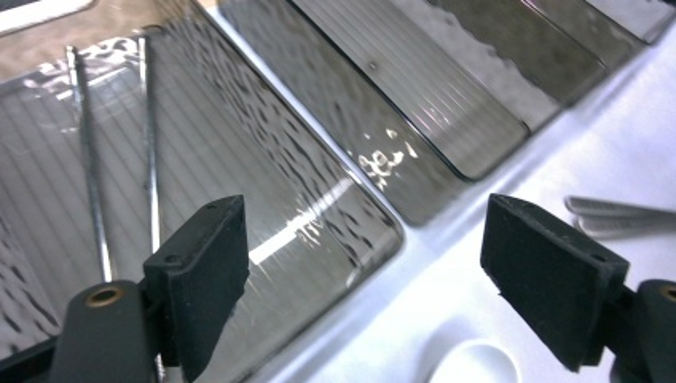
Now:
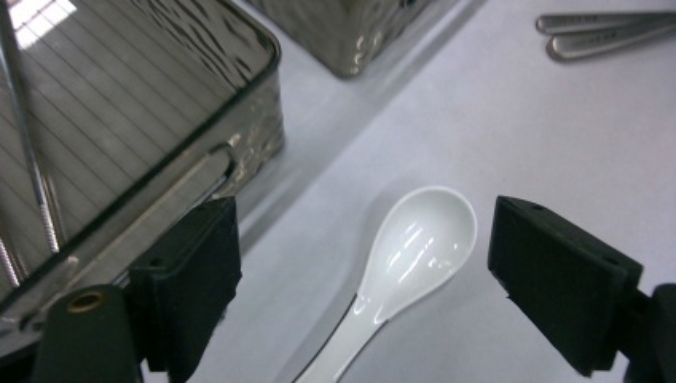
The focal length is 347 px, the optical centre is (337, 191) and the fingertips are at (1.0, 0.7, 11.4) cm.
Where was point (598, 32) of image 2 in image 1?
[615, 219]
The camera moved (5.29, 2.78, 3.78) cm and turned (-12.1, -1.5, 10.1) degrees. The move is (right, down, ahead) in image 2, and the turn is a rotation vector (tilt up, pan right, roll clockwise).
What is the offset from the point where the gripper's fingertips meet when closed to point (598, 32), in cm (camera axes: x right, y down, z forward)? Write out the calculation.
Match in image 1: (615, 219)
Lens distortion: small
With the camera's turn undone = (615, 219) rotated by (12.1, 1.5, -10.1) degrees = (630, 93)
Shift in y = 93 - 32 = 61 px
Pixels from centre = 93 - 191 = -98 px
Depth = (focal length × move down - pixels from centre × move ahead) / shift = (347 × 2.78 - (-98) × 3.78) / 61 = (964.66 - (-370.44)) / 61 = 1335.1 / 61 = 21.9 cm
Right of the camera ≈ 16.6 cm
Down from the camera ≈ -10.2 cm
Offset = (right, down, depth) - fingertips = (16.6, -10.2, 21.9) - (1.0, 0.7, 11.4) = (15.6, -10.9, 10.5) cm
Between the fingers? no
